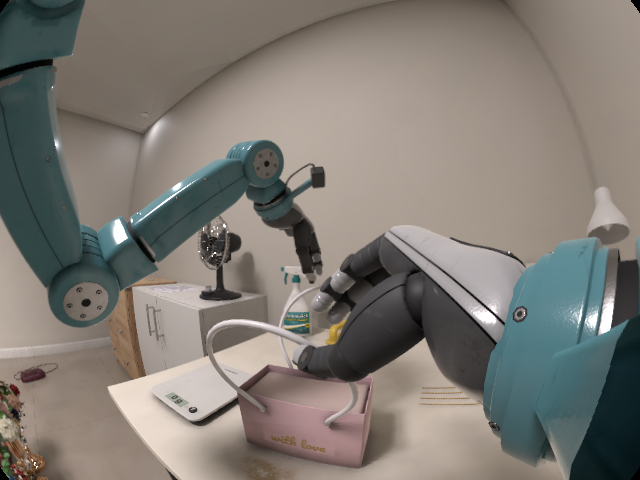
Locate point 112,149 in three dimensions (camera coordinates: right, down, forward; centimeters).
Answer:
(-244.5, -106.7, 188.0)

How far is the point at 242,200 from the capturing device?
125.9cm

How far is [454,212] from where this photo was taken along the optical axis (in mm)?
789

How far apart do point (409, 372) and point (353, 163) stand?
82.2cm

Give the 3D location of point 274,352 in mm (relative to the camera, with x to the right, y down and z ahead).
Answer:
(-145, 358, 686)

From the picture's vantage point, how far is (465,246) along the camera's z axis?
0.08 m

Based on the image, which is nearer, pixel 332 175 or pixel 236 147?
pixel 236 147

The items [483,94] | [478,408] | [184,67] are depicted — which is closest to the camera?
[478,408]

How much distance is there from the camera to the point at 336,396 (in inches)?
11.34

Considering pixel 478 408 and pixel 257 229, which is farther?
pixel 257 229

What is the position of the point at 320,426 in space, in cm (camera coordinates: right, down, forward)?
(0.1, 24.4, 24.3)

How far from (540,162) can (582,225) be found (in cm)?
31.7

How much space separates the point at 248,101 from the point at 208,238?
942 mm

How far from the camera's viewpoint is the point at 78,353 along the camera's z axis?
4.301 feet

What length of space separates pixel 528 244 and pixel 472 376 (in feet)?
3.13

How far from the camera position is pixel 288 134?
45.05 inches

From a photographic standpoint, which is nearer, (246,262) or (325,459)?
(325,459)

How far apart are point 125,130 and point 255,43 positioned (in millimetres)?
2050

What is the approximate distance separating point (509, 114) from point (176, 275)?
2.24m

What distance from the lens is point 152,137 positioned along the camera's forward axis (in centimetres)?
203.2

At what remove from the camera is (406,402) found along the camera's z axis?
1.260 ft

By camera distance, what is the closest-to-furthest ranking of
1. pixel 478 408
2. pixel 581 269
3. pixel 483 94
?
1. pixel 581 269
2. pixel 478 408
3. pixel 483 94

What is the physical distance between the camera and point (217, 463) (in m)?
0.21
